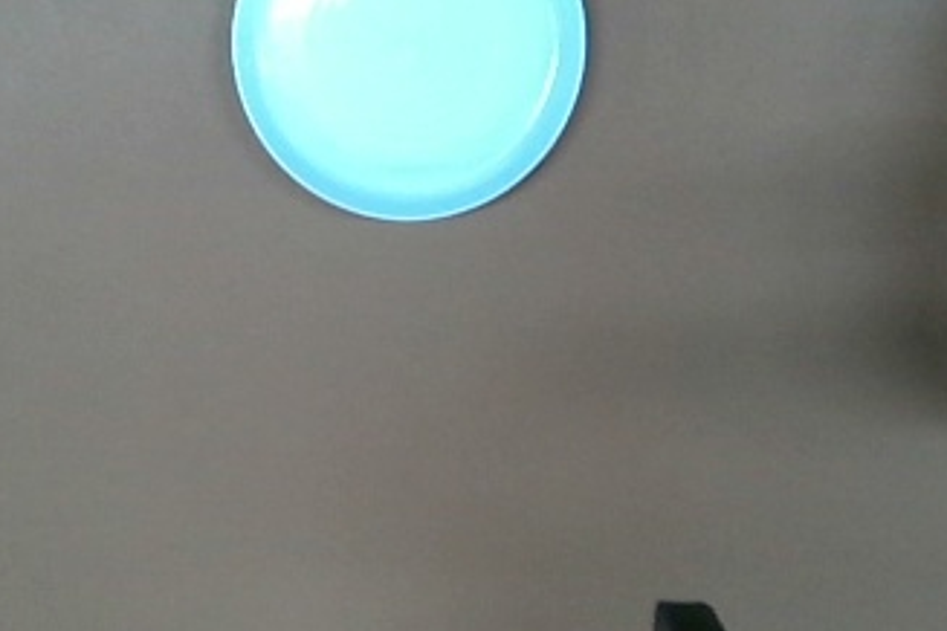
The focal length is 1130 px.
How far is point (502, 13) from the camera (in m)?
0.596
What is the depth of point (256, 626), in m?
0.665
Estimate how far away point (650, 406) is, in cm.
63.1
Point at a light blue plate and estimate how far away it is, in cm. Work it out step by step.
Position in the image: (412, 33)
Edges: (233, 40), (583, 40)
Size in pixels = 583 - 233 = 350 px
Actual size ≈ 18.5 cm
Distance = focal length × actual size / size in pixels = 1130 × 18.5 / 350 = 59.7 cm
